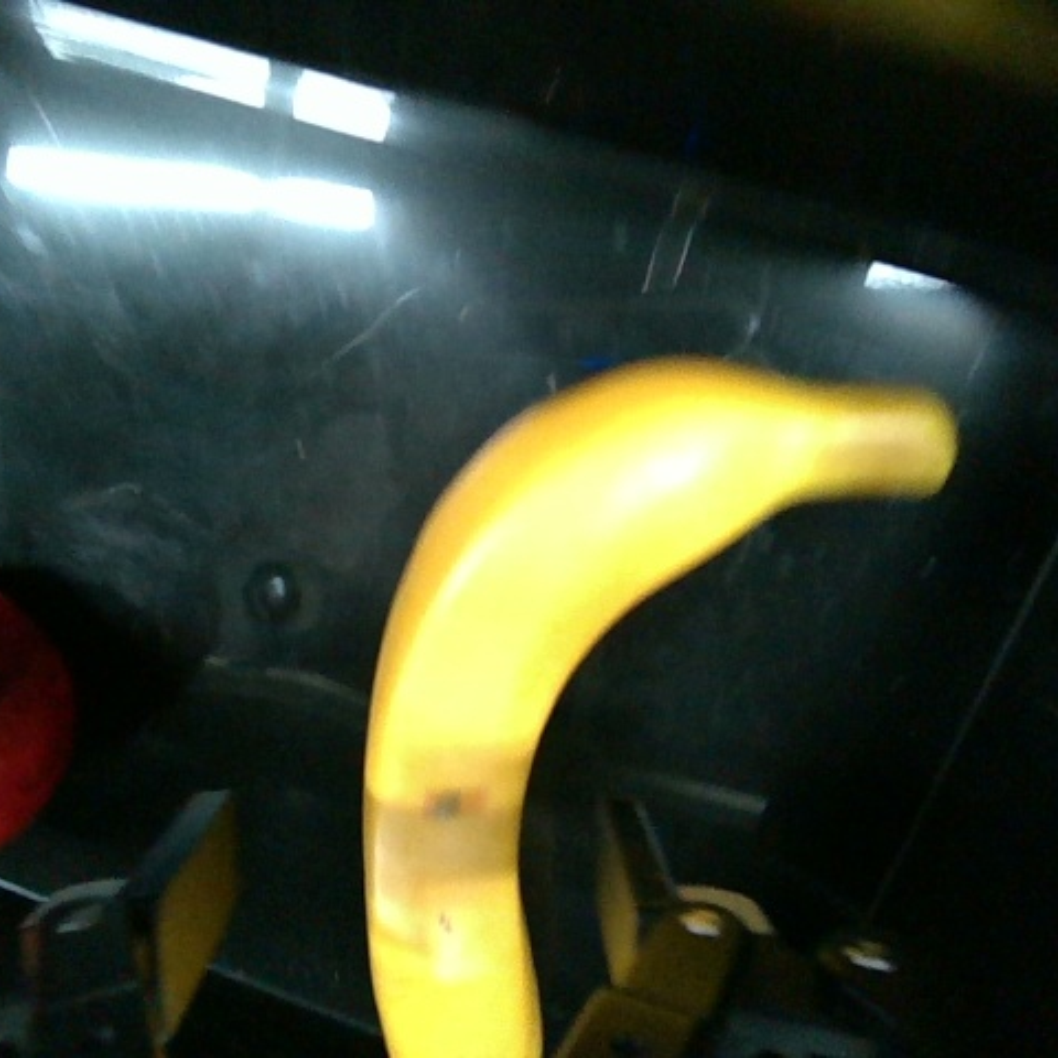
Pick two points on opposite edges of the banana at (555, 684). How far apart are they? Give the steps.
Actual span ~ 13.3 cm
Edges: (369, 948), (773, 375)
Apparent span = sqrt((773 - 369)**2 + (948 - 375)**2) = 701 px
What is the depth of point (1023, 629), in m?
0.166
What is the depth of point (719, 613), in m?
0.179
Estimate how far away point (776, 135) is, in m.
0.156
